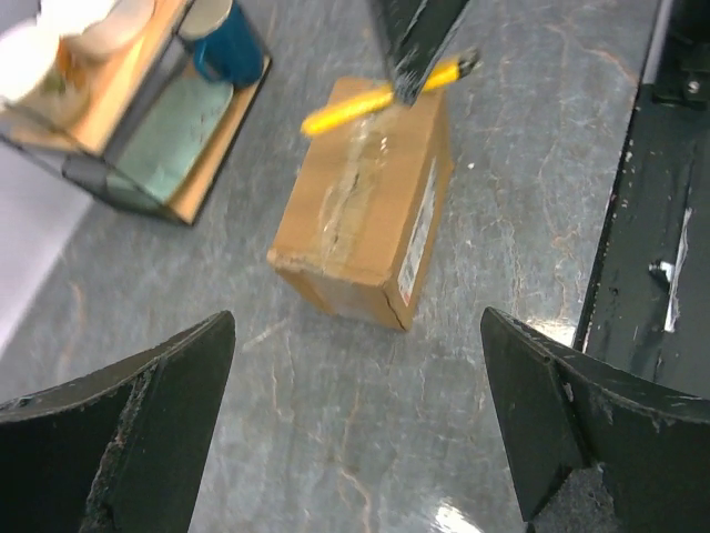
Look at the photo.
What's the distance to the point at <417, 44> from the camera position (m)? 0.258 m
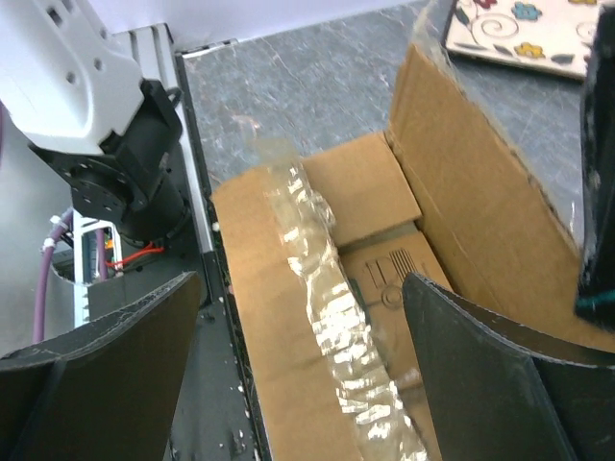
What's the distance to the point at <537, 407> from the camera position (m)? 0.065 m
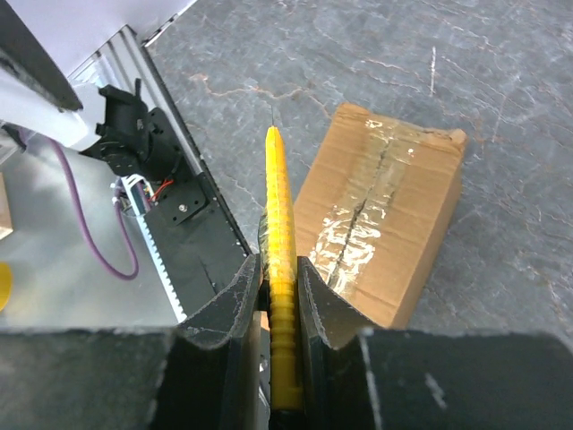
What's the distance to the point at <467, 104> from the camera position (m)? 0.401 m
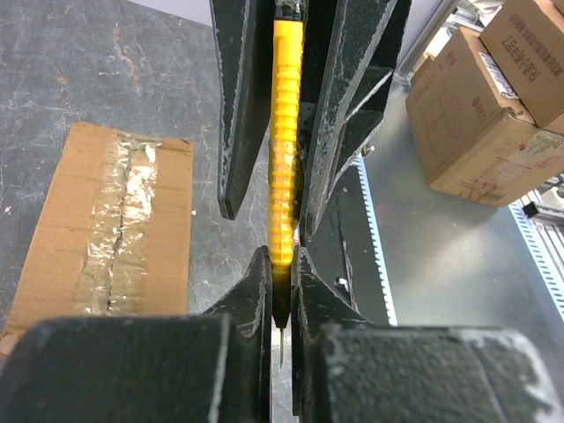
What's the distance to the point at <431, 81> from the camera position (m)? 0.697 m
